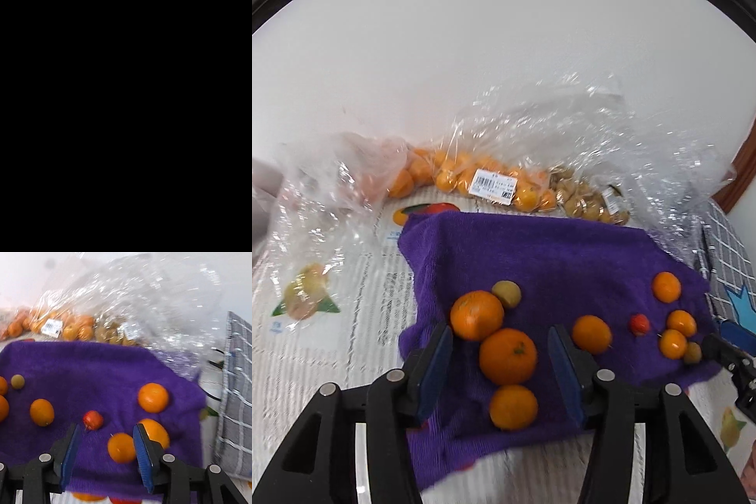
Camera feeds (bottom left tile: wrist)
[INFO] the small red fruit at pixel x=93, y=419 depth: 0.179 m.
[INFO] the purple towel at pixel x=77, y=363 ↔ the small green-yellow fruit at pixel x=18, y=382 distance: 0.106 m.
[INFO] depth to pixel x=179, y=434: 0.183 m.
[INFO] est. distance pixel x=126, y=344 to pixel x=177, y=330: 0.099 m.
